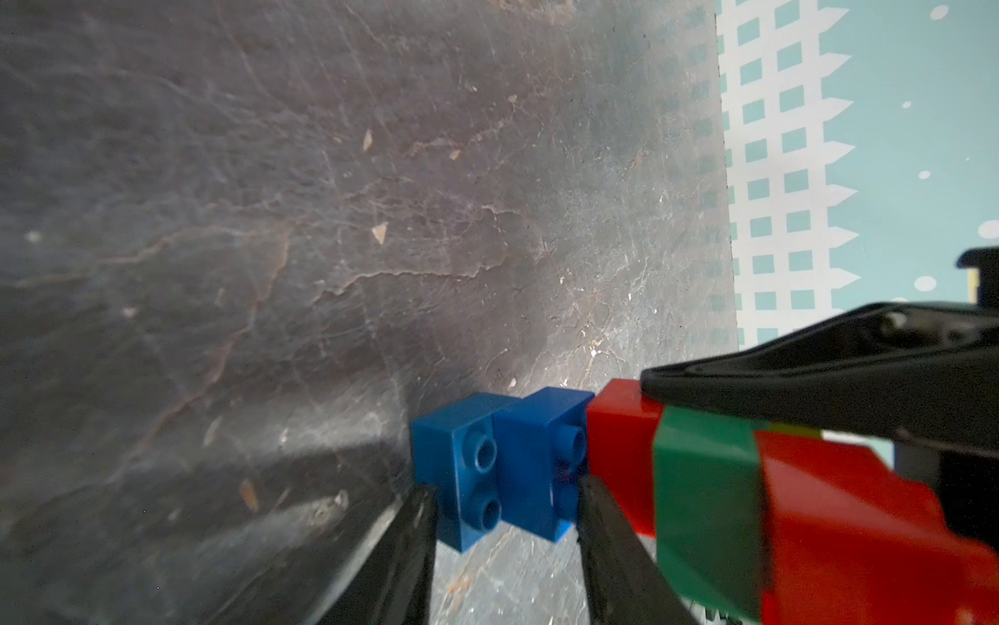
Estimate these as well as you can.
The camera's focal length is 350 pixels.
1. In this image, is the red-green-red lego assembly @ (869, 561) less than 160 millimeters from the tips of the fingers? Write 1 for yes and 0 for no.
1
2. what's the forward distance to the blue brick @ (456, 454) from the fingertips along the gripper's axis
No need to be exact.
~6 millimeters
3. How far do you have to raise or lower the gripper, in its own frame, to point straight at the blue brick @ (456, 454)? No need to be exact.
up: 10 millimeters
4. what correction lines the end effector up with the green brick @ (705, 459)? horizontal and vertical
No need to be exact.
right: 44 millimeters / up: 26 millimeters
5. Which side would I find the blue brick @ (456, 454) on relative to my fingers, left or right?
left
